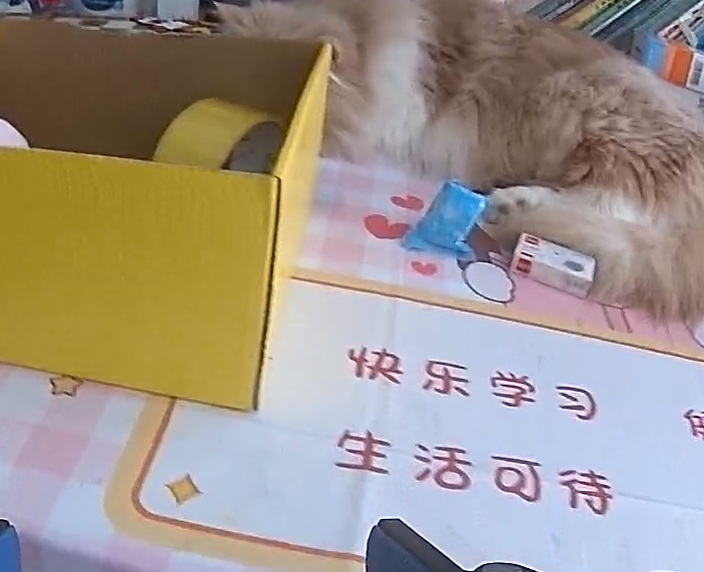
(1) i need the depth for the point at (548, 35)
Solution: 604 millimetres
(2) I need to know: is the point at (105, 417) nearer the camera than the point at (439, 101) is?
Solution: Yes
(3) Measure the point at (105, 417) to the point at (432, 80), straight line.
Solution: 401 millimetres
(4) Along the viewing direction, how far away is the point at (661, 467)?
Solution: 356 millimetres
